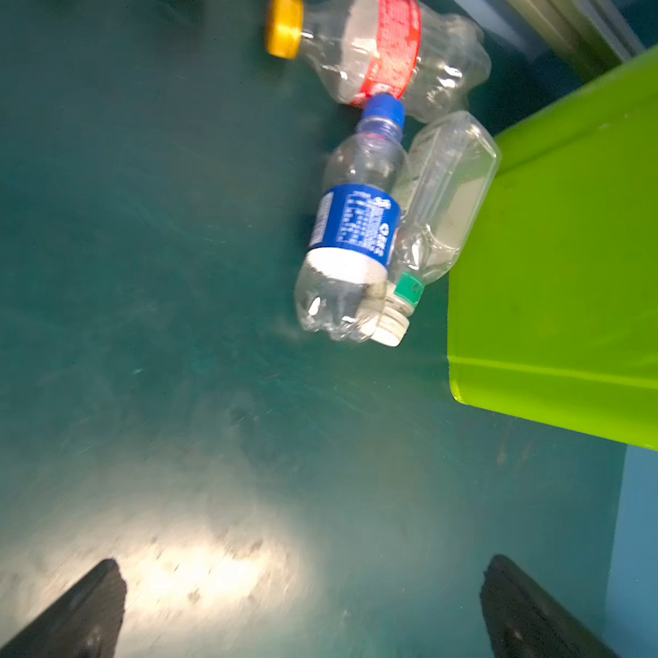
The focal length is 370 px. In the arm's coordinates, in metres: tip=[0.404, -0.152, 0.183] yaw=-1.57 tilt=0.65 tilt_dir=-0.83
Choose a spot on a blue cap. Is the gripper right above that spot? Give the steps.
Blue cap: at (384, 111)
Where the gripper would land: (171, 420)
Offset right in the picture ~ 0.130 m
Offset up in the picture ~ 0.193 m
Picture right, in the arm's axes = (cos(yaw), sin(yaw)) = (cos(-1.57), sin(-1.57)) = (0.001, -1.000)
Picture up, in the arm's axes = (-sin(yaw), cos(yaw)) = (1.000, 0.001)
Move = offset right * picture right + offset up * picture up = 0.130 * (0.001, -1.000) + 0.193 * (1.000, 0.001) = (0.193, -0.130) m
New position = tip + move = (0.404, -0.152) + (0.193, -0.130) = (0.597, -0.282) m
Length of the move = sqrt(0.193**2 + (-0.130)**2) = 0.233 m
Lined up (within 0.02 m)? 0.233 >= 0.02, so no
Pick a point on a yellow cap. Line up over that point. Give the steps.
Yellow cap: at (286, 29)
Where the gripper would land: (171, 420)
Offset right in the picture ~ 0.065 m
Offset up in the picture ~ 0.231 m
Picture right, in the arm's axes = (cos(yaw), sin(yaw)) = (cos(-1.57), sin(-1.57)) = (0.001, -1.000)
Picture up, in the arm's axes = (-sin(yaw), cos(yaw)) = (1.000, 0.001)
Move = offset right * picture right + offset up * picture up = 0.065 * (0.001, -1.000) + 0.231 * (1.000, 0.001) = (0.231, -0.065) m
New position = tip + move = (0.404, -0.152) + (0.231, -0.065) = (0.635, -0.217) m
Length of the move = sqrt(0.231**2 + (-0.065)**2) = 0.240 m
Lined up before the move (within 0.02 m)? 0.240 >= 0.02, so no
